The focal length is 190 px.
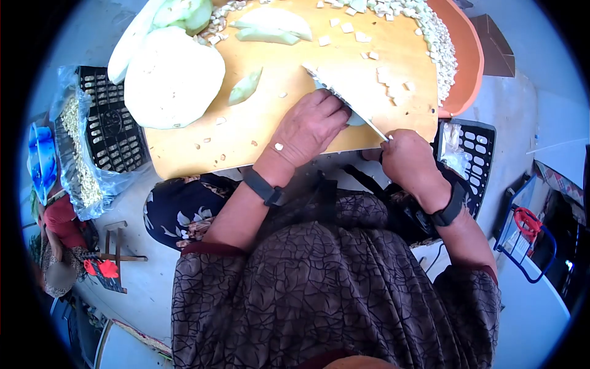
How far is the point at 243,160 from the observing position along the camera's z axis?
12.26 inches

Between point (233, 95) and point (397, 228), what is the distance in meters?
0.387

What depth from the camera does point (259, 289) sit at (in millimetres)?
178

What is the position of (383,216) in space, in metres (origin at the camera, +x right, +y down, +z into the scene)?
(0.138, 0.053, 0.337)

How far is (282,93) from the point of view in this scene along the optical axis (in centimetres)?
27.3

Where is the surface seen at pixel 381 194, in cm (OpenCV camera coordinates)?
(15.7, 1.3, 39.8)

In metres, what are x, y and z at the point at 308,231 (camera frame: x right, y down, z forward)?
(-0.003, 0.058, 0.253)

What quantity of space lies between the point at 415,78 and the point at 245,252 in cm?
43.8

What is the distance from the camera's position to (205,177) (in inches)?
11.79

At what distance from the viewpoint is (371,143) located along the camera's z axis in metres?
0.335

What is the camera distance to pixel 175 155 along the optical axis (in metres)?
0.272

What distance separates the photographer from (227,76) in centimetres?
24.9

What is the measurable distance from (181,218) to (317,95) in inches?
10.46

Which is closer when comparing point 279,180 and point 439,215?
point 439,215

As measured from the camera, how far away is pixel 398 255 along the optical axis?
22.9cm

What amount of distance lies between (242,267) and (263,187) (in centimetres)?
11.6

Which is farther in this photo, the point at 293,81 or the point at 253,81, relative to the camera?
the point at 293,81

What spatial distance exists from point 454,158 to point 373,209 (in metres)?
0.550

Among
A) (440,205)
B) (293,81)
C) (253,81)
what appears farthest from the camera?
(293,81)

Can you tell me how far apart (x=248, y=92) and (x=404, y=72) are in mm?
287

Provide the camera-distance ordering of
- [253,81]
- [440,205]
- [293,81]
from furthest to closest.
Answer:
[293,81], [253,81], [440,205]

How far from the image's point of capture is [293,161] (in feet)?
0.906
